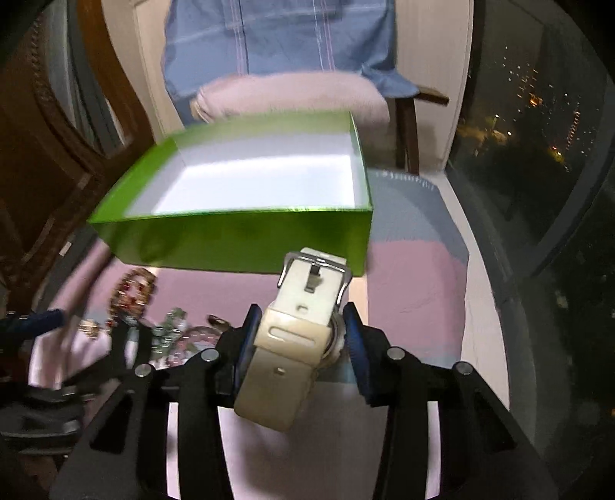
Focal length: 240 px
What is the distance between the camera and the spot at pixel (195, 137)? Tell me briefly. About 307 mm.
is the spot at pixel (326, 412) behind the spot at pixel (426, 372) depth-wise Yep.
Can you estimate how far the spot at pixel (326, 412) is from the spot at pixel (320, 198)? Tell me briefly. Roughly 211 mm in a straight line.
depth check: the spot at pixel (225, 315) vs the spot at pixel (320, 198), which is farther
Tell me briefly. The spot at pixel (320, 198), I'd say.
